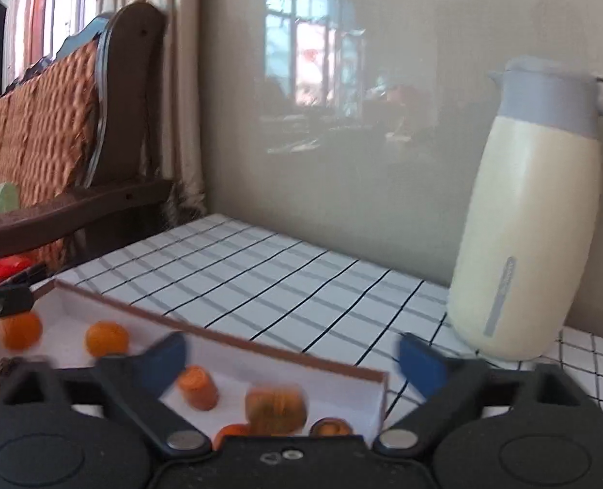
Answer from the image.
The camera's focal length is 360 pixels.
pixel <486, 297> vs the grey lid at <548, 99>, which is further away Pixel <486, 297> is the farther one.
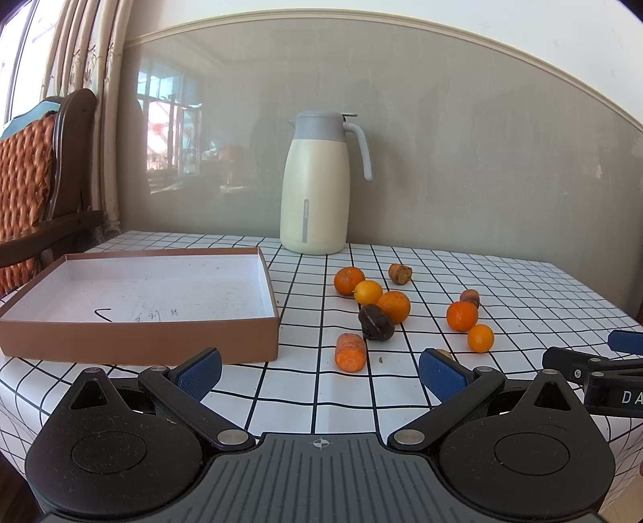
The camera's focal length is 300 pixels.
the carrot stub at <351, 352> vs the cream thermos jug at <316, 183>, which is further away The cream thermos jug is the farther one.
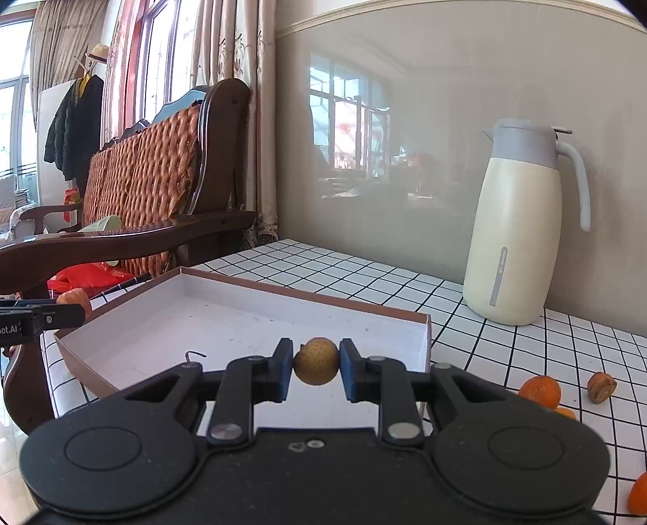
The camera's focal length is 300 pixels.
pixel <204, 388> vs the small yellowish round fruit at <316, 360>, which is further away The small yellowish round fruit at <316, 360> is the farther one.
